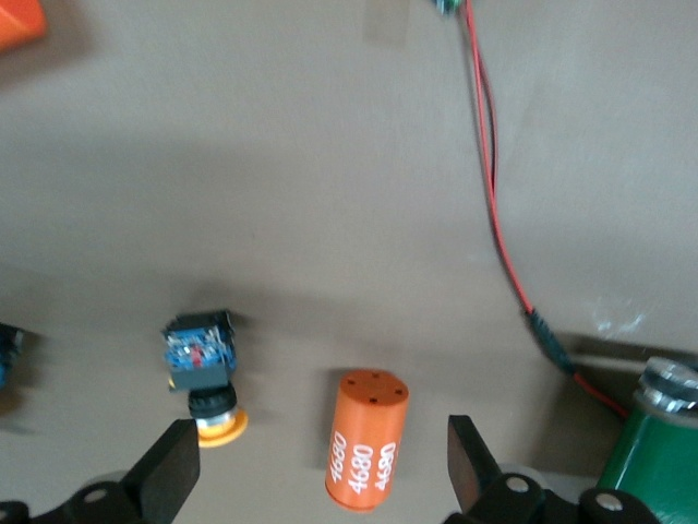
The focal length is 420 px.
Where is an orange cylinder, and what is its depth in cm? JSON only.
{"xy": [372, 397], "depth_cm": 25.9}
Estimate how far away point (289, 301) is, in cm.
27.1
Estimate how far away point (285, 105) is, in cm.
23.5
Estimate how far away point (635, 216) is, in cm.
26.9
